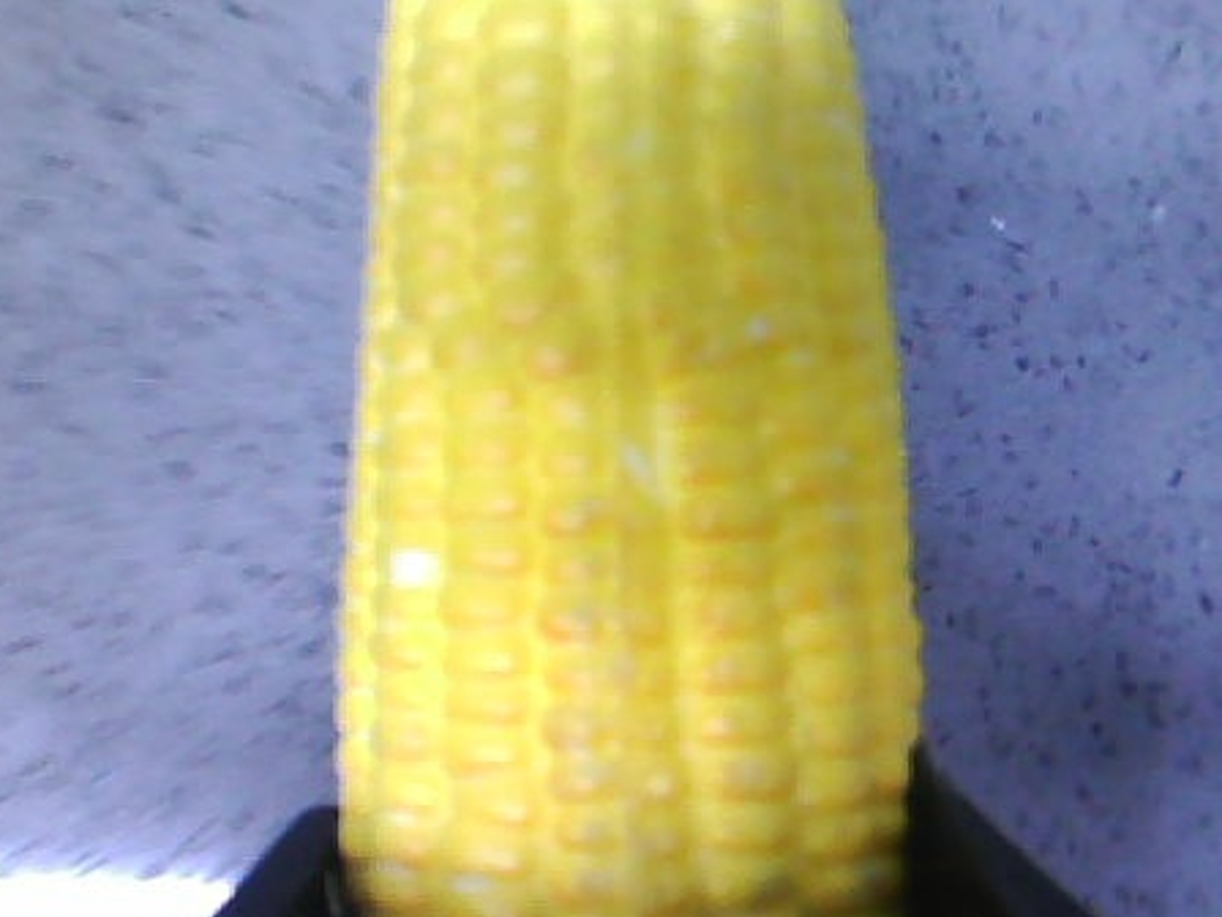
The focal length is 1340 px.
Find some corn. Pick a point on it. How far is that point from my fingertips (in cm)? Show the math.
Where the fingertips would meet: at (639, 901), depth ≈ 11.7 cm
Corn: at (634, 686), depth ≈ 9.2 cm
Ahead = object depth - fingertip depth = 9.2 - 11.7 = -2.5 cm
Right of the fingertips ≈ -0.1 cm
Down from the fingertips ≈ -2.1 cm
Straight-line distance = √(ahead² + right² + down²) = √((-2.5)² + (-0.1)² + (-2.1)²) = 3.3 cm
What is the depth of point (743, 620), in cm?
9.5
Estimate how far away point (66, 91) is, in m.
0.211
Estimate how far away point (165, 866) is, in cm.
20.5
